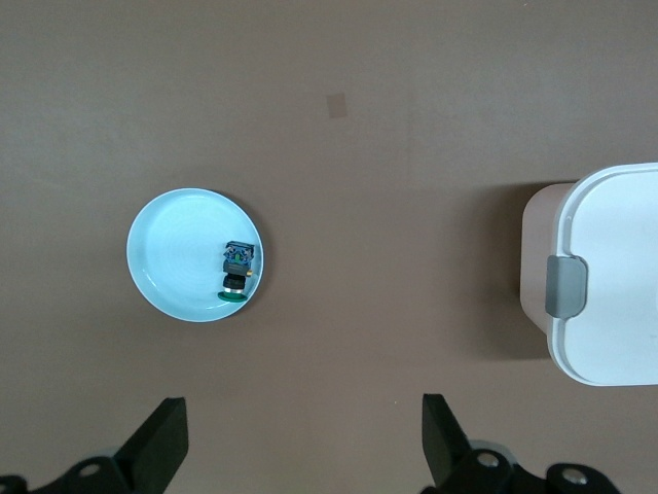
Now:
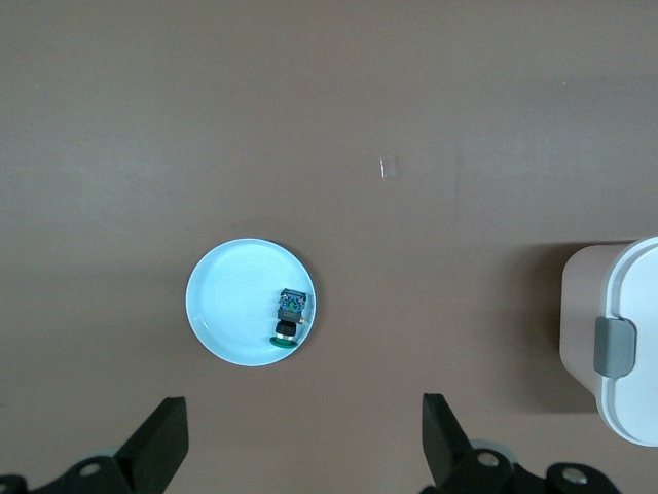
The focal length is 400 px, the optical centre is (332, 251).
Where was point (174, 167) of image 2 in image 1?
[103, 113]
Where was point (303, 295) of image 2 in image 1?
[250, 247]
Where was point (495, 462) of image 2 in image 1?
on the gripper
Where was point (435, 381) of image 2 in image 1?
[395, 332]
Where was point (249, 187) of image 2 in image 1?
[186, 133]
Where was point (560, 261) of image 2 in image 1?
[521, 202]
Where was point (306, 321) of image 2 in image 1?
[255, 274]
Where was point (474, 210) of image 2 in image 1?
[429, 150]
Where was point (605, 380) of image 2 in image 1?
[555, 321]
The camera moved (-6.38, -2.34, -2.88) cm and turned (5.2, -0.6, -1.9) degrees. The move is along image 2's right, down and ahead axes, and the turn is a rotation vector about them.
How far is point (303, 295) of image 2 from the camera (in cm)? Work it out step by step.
Same point in image 1: (250, 247)
Lens distortion: small
Without the rotation = (250, 247) rotated by (-5.2, 0.6, 1.9) degrees = (254, 281)
Shift in x = 254 - 303 = -49 px
Pixels from centre = 254 - 332 = -78 px
Depth = (focal length * move right - pixels from centre * move ahead) / shift = (400 * (-6.38) - (-78) * (-2.88)) / (-49) = (-2552 - 224.64) / (-49) = -2776.64 / (-49) = 56.7 cm
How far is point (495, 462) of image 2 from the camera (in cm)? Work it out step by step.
Same point in image 1: it moves with the camera, so can't triangulate
Depth: about 10.1 cm
